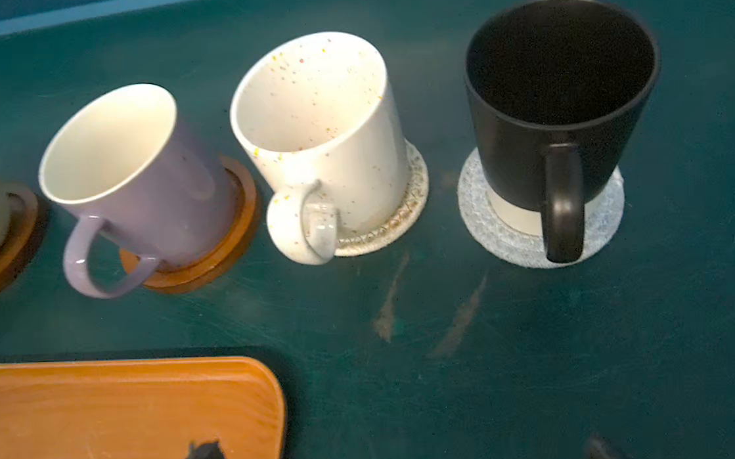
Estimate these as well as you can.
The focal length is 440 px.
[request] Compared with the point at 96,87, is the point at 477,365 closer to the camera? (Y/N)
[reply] Y.
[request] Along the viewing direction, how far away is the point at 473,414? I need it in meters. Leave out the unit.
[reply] 0.238
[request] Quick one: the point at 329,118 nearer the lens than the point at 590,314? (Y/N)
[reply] N.
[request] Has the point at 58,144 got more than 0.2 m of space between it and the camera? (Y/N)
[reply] Y.
